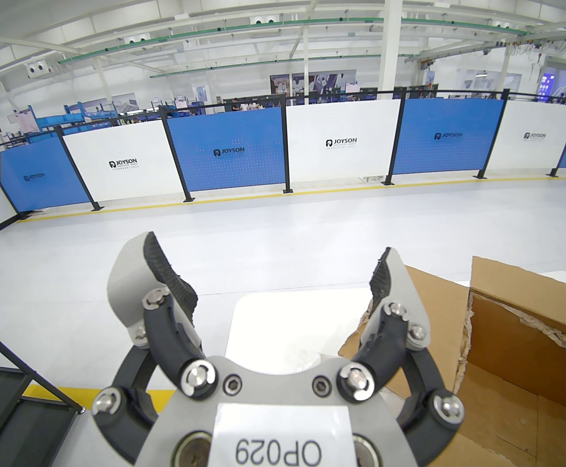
- Does pixel (326, 224) or pixel (254, 35) sit farther from the camera?
[A] pixel (254, 35) [B] pixel (326, 224)
- [A] pixel (254, 35)
- At what distance from the camera does pixel (479, 286) appear?
[A] 7 centimeters [B] 32 centimeters [C] 15 centimeters [D] 3 centimeters
- [B] 32 centimeters
- Pixel (257, 122) or pixel (271, 30), farther from camera?
[A] pixel (271, 30) [B] pixel (257, 122)
- [A] pixel (271, 30)
- How far is pixel (354, 68) from me, looking through this camera?
[A] 387 centimeters [B] 747 centimeters [C] 2776 centimeters [D] 1440 centimeters
- [B] 747 centimeters
- Kindly provide the distance between pixel (354, 68) and pixel (257, 122).
[A] 367 centimeters [B] 764 centimeters
- [B] 764 centimeters
- From the camera, how far is pixel (90, 32)?
[A] 597 centimeters [B] 408 centimeters [C] 1277 centimeters [D] 873 centimeters
- [A] 597 centimeters
